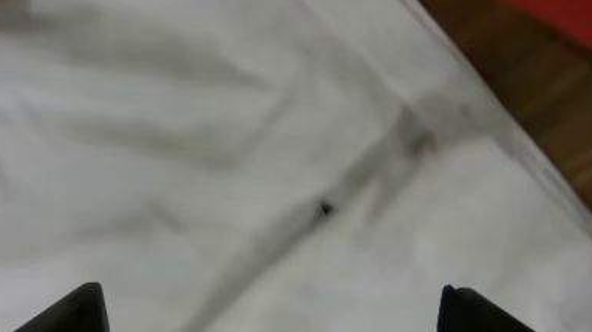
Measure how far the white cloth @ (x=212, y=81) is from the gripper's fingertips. 132 millimetres in a straight line.
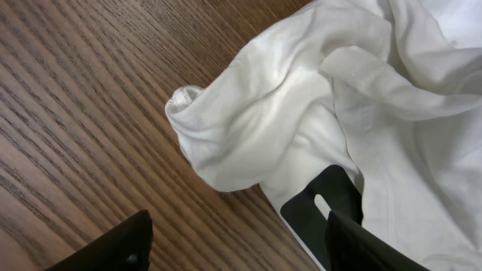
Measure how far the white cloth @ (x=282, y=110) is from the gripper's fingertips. 66 millimetres in a straight line.
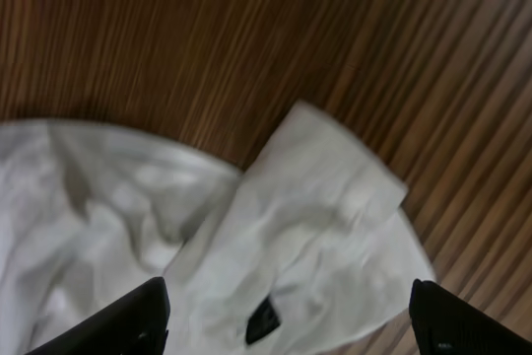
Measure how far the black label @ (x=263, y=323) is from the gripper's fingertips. 35 millimetres in a straight line.
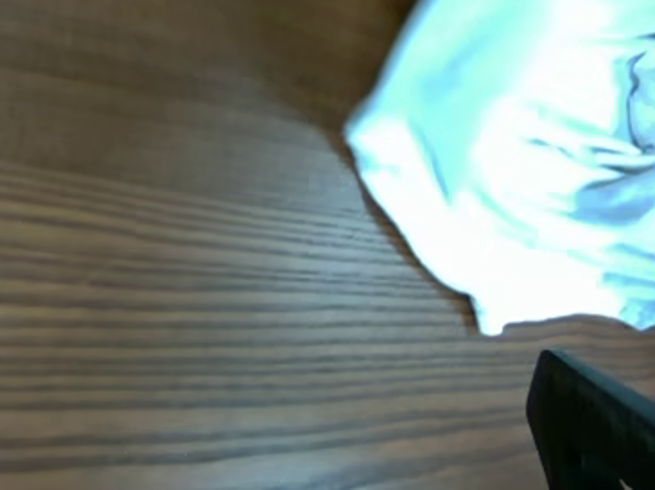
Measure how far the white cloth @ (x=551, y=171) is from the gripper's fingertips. 392 millimetres in a straight line.
